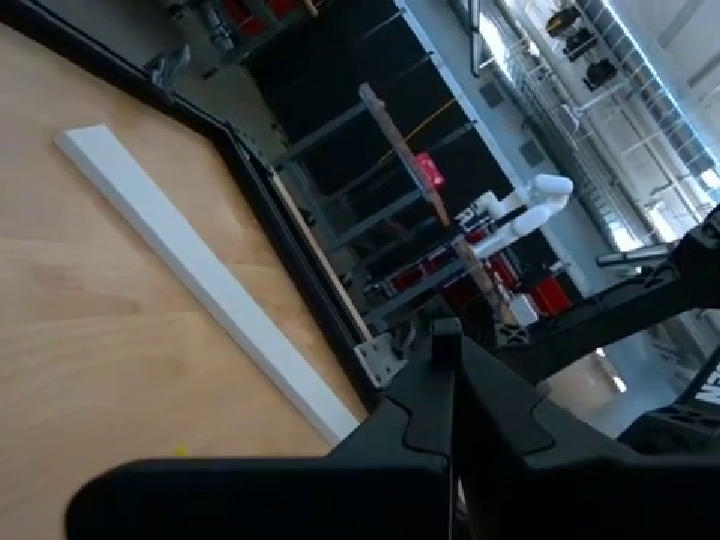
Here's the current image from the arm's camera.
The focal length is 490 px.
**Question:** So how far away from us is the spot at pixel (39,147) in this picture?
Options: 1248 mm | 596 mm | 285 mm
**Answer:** 285 mm

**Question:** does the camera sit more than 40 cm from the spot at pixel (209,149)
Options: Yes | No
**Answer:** Yes

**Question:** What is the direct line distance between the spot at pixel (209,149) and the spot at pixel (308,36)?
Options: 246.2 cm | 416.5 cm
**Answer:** 416.5 cm

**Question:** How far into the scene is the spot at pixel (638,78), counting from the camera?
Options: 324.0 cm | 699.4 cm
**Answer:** 324.0 cm

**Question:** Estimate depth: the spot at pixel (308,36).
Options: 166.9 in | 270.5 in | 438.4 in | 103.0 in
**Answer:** 166.9 in

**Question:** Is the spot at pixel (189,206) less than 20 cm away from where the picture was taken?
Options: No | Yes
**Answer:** No

